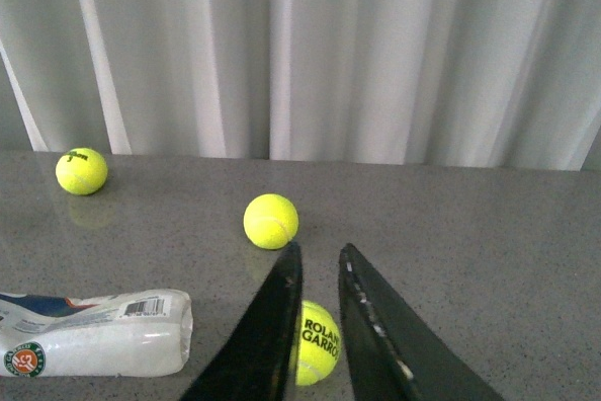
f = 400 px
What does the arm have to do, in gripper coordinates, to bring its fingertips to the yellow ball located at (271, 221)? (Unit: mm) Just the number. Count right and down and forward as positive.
(-16, 224, 296)
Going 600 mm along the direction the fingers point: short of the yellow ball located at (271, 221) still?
No.
